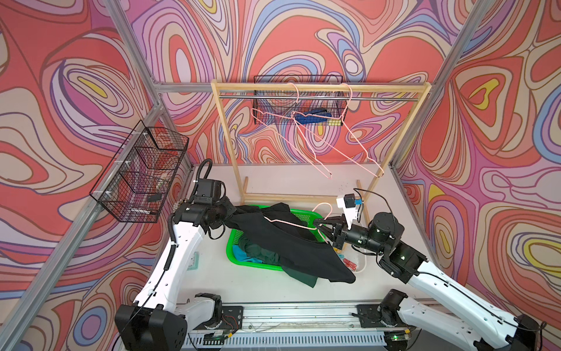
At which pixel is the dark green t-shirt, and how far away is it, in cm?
(251, 250), 77.9 cm
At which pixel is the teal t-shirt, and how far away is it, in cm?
(241, 255), 80.0 cm
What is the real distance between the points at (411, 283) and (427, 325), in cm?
16.2
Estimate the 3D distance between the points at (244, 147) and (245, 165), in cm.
12.3
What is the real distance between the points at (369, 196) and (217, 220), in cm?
69.4
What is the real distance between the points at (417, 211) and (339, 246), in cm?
71.7
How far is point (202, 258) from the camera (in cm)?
89.1
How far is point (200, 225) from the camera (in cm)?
50.3
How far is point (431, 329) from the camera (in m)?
0.56
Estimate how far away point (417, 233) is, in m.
0.97
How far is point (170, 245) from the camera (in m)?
0.46
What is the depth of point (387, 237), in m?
0.52
